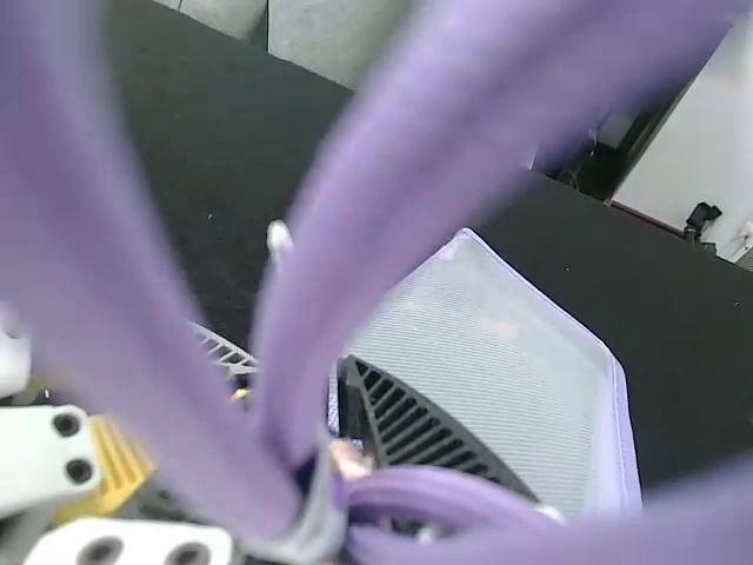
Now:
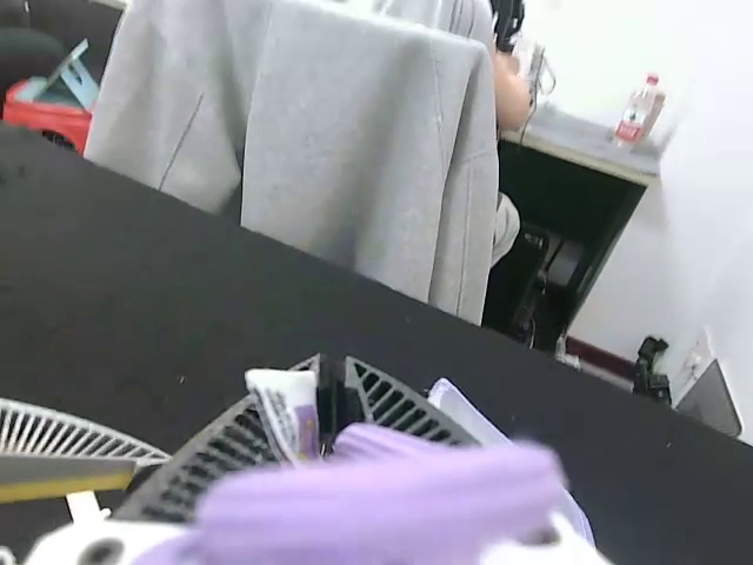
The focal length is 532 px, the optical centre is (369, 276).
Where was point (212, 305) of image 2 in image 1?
[239, 136]
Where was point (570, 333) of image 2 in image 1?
[615, 198]
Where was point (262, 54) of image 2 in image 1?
out of view
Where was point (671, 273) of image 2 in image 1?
[737, 134]
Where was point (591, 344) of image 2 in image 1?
[636, 210]
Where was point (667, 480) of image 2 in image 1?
[738, 339]
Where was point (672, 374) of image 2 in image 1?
[721, 243]
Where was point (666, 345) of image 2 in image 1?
[719, 212]
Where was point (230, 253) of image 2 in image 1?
[256, 81]
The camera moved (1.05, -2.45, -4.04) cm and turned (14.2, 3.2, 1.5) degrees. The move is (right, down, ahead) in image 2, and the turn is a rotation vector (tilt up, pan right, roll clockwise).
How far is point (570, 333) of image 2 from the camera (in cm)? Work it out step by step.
Same point in image 1: (615, 198)
Lens distortion: small
Without the rotation = (615, 198) rotated by (-14.2, -3.2, -1.5) degrees = (578, 325)
Disparity in x = 578 − 570 = 8 px, too small to triangulate
Depth by eye ≈ 176.3 cm
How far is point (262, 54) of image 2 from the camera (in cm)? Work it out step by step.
Same point in image 1: out of view, so can't triangulate
Depth by eye ≈ 66.1 cm
